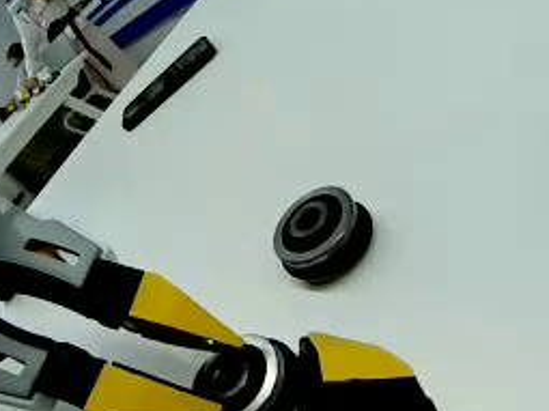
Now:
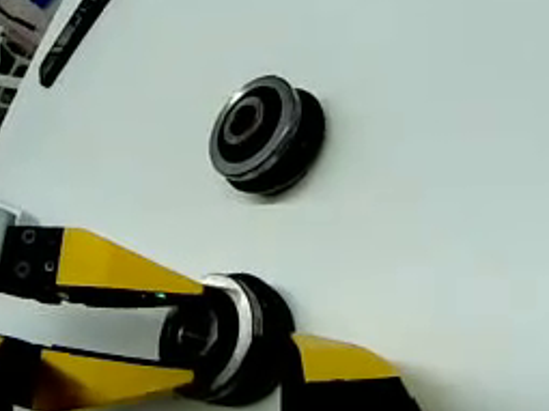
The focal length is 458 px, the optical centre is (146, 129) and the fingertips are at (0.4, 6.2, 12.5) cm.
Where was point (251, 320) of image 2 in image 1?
[276, 376]
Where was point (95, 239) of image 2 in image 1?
[168, 286]
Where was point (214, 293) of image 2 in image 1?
[250, 350]
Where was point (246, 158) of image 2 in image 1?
[303, 250]
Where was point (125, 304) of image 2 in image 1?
[176, 342]
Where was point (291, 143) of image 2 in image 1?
[342, 246]
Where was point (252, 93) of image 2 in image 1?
[319, 198]
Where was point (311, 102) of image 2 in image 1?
[364, 215]
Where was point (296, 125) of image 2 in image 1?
[349, 233]
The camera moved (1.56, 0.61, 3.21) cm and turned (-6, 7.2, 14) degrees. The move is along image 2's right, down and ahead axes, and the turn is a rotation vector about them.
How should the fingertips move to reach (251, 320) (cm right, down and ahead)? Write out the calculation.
Same point in image 1: (276, 376)
Lens distortion: too large to triangulate
Estimated depth: about 12.0 cm
Right of the camera: about 3.0 cm
Down from the camera: about 5.4 cm
Offset = (right, down, depth) - fingertips = (3.0, 5.4, 12.0) - (0.4, 6.2, 12.5) = (2.6, -0.8, -0.5) cm
Between the fingers? maybe
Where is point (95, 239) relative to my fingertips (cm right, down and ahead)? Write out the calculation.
Same point in image 1: (168, 286)
Lens distortion: too large to triangulate
Estimated depth: about 14.3 cm
Right of the camera = (x - centre x) * depth / focal length = (95 - 146) * 14.3 / 458 = -1.6 cm
Down from the camera = (y - centre y) * depth / focal length = (239 - 129) * 14.3 / 458 = 3.4 cm
Offset = (right, down, depth) - fingertips = (-1.6, 3.4, 14.3) - (0.4, 6.2, 12.5) = (-2.0, -2.8, 1.8) cm
Between the fingers? no
